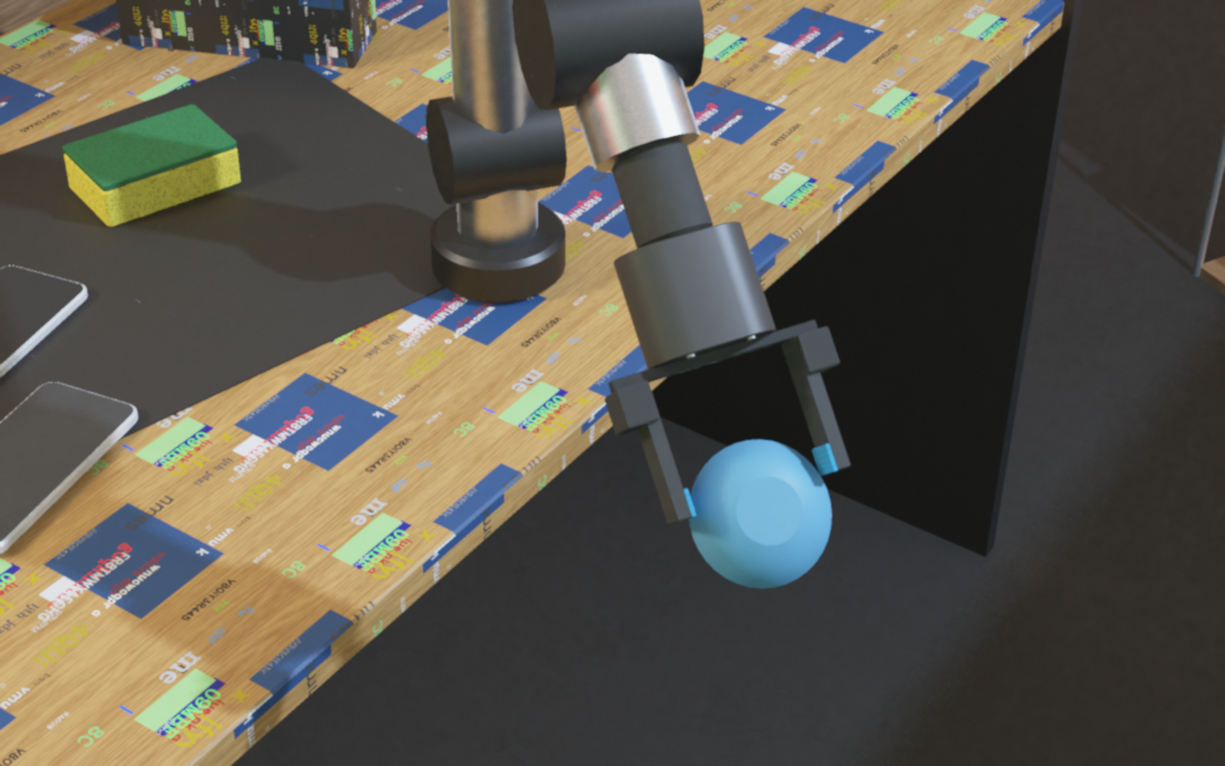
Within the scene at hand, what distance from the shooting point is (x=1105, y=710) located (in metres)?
2.114

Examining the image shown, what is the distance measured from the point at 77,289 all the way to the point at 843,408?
1045mm

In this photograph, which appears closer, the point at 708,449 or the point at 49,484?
the point at 49,484

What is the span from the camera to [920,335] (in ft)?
7.193

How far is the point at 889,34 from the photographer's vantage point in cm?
183.7

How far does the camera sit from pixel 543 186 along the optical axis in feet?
4.828

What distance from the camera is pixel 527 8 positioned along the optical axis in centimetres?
108.3

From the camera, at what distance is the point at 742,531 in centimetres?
106.3

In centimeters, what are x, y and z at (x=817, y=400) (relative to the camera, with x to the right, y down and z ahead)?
(10.7, 0.9, 107.9)

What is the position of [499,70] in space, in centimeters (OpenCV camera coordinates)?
(-7.7, -21.2, 140.4)

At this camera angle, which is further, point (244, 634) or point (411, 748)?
point (411, 748)

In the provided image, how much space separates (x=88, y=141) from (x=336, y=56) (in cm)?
25.9

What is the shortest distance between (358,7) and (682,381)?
80.3 centimetres

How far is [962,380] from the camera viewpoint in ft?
7.184

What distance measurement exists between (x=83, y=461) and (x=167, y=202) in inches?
12.41

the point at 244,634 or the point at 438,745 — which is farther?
the point at 438,745

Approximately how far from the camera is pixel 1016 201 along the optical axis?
2035 mm
